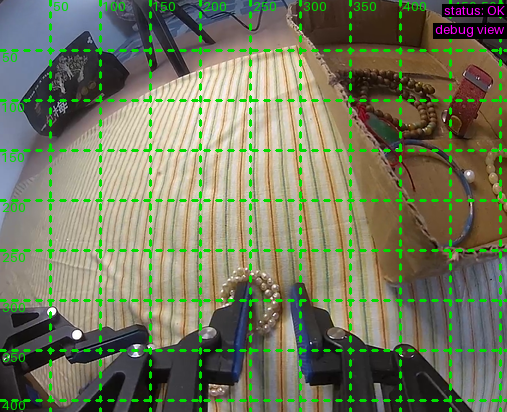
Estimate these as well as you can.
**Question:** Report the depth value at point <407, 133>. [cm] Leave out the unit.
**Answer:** 12.5

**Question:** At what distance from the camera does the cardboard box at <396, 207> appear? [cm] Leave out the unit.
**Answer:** 6.1

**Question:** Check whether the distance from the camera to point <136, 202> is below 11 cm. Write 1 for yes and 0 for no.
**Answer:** 0

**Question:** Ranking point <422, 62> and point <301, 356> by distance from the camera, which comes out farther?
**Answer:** point <422, 62>

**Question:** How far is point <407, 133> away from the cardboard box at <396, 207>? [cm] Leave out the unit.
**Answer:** 10.0

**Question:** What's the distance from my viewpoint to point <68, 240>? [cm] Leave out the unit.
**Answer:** 18.3

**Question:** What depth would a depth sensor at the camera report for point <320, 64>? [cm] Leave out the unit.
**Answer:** 9.6

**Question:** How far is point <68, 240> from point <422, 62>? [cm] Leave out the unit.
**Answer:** 41.0

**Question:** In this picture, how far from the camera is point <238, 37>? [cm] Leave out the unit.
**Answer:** 29.5

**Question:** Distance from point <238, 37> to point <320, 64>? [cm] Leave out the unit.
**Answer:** 28.3

